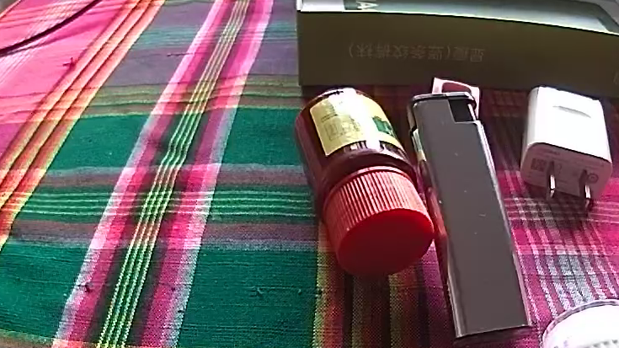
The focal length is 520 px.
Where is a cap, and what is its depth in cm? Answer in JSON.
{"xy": [378, 223], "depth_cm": 13.0}
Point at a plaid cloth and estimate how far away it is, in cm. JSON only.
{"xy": [88, 211], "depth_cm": 17.1}
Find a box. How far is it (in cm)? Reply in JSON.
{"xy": [616, 45], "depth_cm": 20.1}
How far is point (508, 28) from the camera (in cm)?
19.7
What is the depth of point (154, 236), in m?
0.162
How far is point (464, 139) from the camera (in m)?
0.150
